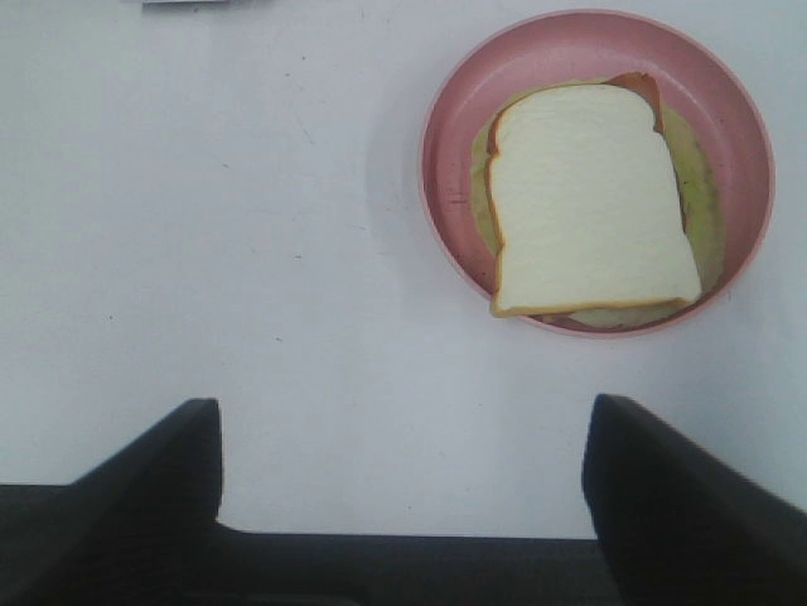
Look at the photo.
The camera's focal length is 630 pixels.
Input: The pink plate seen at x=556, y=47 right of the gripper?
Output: yes
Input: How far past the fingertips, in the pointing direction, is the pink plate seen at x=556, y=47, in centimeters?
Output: 33.0 centimeters
